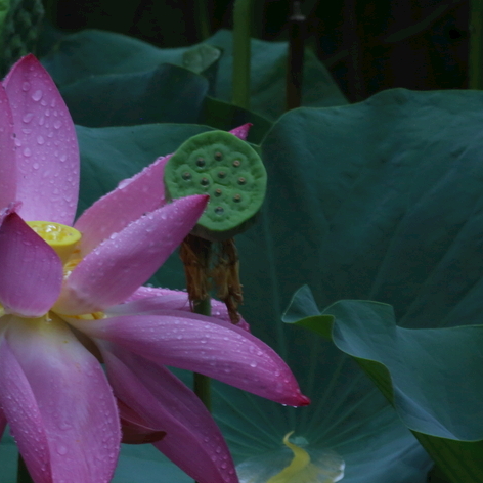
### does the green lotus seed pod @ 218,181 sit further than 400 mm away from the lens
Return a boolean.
true

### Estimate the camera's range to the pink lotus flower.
862 mm

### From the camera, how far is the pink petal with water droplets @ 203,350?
837 mm

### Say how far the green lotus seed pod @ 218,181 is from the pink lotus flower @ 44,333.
152 mm

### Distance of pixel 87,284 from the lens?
849 mm

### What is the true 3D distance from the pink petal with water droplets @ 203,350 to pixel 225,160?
123 mm

